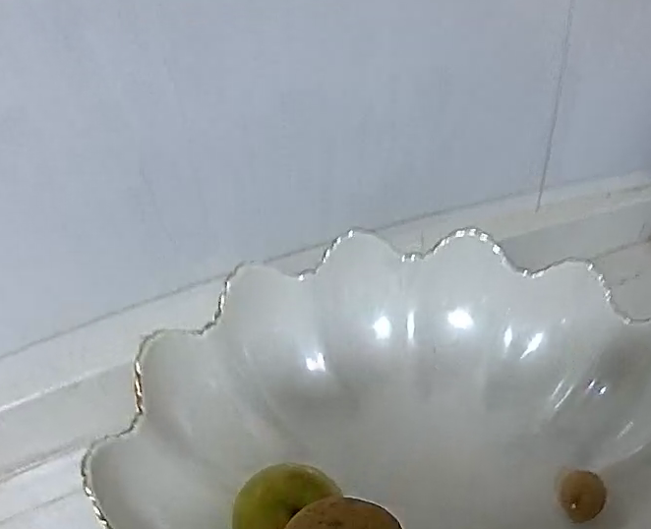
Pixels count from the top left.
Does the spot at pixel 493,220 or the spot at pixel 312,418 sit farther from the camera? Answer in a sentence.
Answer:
The spot at pixel 493,220 is deeper.
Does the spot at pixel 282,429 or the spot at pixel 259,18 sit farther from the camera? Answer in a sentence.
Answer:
The spot at pixel 282,429 is deeper.
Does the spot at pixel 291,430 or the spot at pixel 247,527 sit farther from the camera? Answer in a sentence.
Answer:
The spot at pixel 291,430 is deeper.
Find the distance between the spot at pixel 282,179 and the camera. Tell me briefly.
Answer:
29.8 cm, roughly.
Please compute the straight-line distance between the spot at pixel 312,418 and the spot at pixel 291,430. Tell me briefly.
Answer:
Roughly 1.3 cm.
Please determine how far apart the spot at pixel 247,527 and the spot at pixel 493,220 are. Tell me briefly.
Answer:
Estimated: 24.9 cm.
